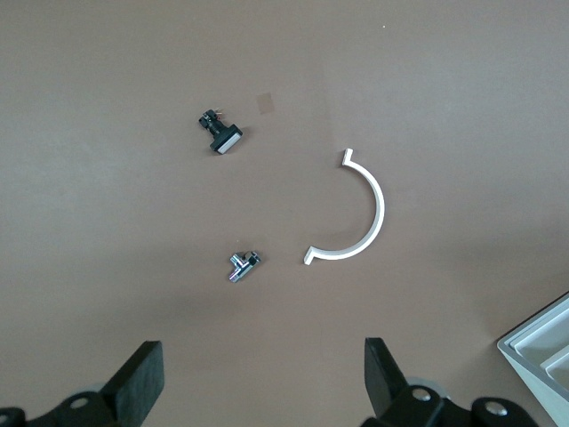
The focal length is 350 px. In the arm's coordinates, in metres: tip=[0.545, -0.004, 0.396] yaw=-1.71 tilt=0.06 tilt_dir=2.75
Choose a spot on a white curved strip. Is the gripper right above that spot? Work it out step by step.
White curved strip: at (315, 253)
Spot straight below the gripper: (284, 220)
Gap right in the image ≈ 0.049 m
Gap up in the image ≈ -0.052 m
Image right, in the arm's axes = (cos(yaw), sin(yaw)) = (cos(-1.71), sin(-1.71)) = (-0.139, -0.990)
Image up, in the arm's axes = (-sin(yaw), cos(yaw)) = (0.990, -0.139)
Move = gap right * image right + gap up * image up = 0.049 * (-0.139, -0.990) + (-0.052) * (0.990, -0.139) = (-0.058, -0.041) m
New position = tip + move = (0.545, -0.004) + (-0.058, -0.041) = (0.487, -0.045) m
Distance to move = sqrt((-0.058)^2 + (-0.041)^2) = 0.071 m
Lined up (within 0.02 m)? 0.071 >= 0.02, so no
